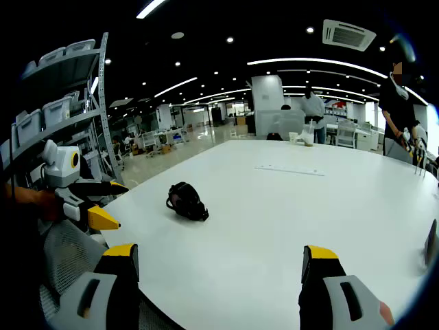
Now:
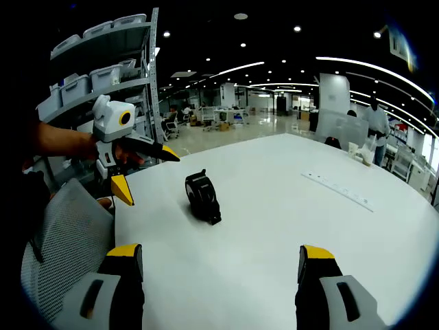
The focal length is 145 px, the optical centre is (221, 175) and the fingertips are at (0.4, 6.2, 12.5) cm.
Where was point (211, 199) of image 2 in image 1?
[197, 201]
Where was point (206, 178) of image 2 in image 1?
[188, 184]
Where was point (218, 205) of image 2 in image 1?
[203, 205]
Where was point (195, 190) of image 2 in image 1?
[183, 196]
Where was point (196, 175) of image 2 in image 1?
[179, 184]
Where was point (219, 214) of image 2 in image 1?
[206, 212]
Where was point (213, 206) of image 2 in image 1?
[200, 206]
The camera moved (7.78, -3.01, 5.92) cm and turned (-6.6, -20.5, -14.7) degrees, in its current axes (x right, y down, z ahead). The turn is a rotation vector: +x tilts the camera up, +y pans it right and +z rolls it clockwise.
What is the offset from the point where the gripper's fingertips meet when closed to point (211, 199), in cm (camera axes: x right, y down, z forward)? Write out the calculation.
In image 1: (197, 201)
Lens distortion: small
Corrected for the turn = (197, 201) rotated by (6.6, 20.5, 14.7) degrees = (245, 184)
Disparity in x = 245 - 211 = 34 px
Pixels from centre = 245 - 221 = 24 px
Depth = (focal length × move right - pixels from centre × move ahead) / disparity = (145 × 7.78 - 24 × 5.92) / 34 = (1128.1 - 142.08) / 34 = 986.02 / 34 = 29.0 cm
Right of the camera = (x - centre x) × depth / focal length = (211 - 221) × 29.0 / 145 = -2.0 cm
Down from the camera = (y - centre y) × depth / focal length = (199 - 175) × 29.0 / 145 = 4.8 cm
From the fingertips = (right, down, depth) - fingertips = (-2.0, 4.8, 29.0) - (0.4, 6.2, 12.5) = (-2.4, -1.4, 16.5) cm
Between the fingers? no
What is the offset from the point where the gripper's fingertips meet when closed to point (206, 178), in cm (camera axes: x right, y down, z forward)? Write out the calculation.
In image 1: (188, 184)
Lens distortion: small
Corrected for the turn = (188, 184) rotated by (6.6, 20.5, 14.7) degrees = (241, 165)
Disparity in x = 241 - 206 = 35 px
Pixels from centre = 241 - 221 = 20 px
Depth = (focal length × move right - pixels from centre × move ahead) / disparity = (145 × 7.78 - 20 × 5.92) / 35 = (1128.1 - 118.4) / 35 = 1009.7 / 35 = 28.8 cm
Right of the camera = (x - centre x) × depth / focal length = (206 - 221) × 28.8 / 145 = -3.0 cm
Down from the camera = (y - centre y) × depth / focal length = (178 - 175) × 28.8 / 145 = 0.6 cm
From the fingertips = (right, down, depth) - fingertips = (-3.0, 0.6, 28.8) - (0.4, 6.2, 12.5) = (-3.4, -5.6, 16.3) cm
Between the fingers? no
